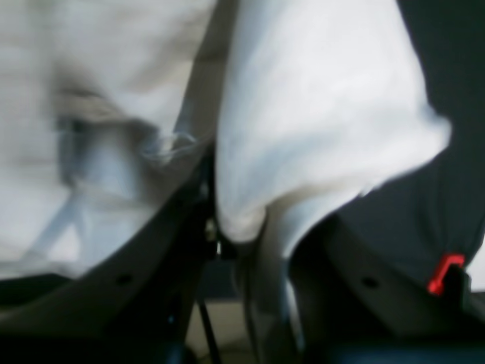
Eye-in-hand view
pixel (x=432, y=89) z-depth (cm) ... 21.6
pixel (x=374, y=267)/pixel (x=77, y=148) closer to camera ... pixel (x=374, y=267)
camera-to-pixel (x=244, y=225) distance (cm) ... 9.1
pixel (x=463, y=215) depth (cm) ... 29.6
